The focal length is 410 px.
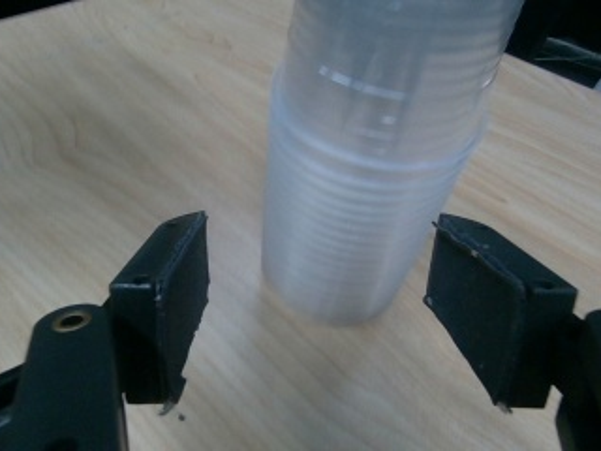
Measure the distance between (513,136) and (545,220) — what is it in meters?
0.08

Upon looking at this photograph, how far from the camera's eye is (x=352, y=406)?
0.17 m

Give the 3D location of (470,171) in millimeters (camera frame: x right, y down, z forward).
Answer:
(111, -35, 274)

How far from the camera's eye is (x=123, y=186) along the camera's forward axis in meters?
0.23

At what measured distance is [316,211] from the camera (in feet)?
0.44

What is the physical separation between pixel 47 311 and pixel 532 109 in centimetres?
36.0

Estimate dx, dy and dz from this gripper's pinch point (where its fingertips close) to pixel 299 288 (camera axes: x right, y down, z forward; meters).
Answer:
(-0.003, 0.020, 0.059)

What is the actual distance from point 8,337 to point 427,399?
180mm

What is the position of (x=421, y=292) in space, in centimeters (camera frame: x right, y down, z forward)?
(6.0, 3.3, 20.7)

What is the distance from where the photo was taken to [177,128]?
27.0cm

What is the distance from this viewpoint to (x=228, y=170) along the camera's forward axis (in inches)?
9.82

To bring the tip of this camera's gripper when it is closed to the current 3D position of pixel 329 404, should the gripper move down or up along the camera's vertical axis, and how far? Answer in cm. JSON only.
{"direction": "down", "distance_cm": 6.7}

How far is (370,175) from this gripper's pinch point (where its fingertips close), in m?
0.03

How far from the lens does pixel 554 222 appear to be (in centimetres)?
25.1

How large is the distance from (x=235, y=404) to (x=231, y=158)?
149 millimetres

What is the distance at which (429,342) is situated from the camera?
19.0cm

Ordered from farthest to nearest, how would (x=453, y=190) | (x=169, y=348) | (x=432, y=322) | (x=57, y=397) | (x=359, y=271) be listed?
1. (x=453, y=190)
2. (x=432, y=322)
3. (x=359, y=271)
4. (x=169, y=348)
5. (x=57, y=397)

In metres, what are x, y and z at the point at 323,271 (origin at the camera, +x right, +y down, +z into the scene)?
(0.009, 0.017, 0.156)

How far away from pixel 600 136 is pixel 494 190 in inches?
4.84

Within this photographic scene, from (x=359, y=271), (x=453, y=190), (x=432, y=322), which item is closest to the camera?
(x=359, y=271)

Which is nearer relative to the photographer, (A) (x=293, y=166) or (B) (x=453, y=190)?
(A) (x=293, y=166)

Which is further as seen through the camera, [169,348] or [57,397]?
[169,348]

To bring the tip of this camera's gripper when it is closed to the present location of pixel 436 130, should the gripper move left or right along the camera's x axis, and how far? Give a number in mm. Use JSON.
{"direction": "right", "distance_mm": 34}

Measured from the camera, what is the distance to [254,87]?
0.31 meters

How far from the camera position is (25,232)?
0.665 feet

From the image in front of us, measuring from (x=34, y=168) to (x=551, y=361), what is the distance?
263 millimetres

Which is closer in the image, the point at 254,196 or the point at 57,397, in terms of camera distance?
the point at 57,397
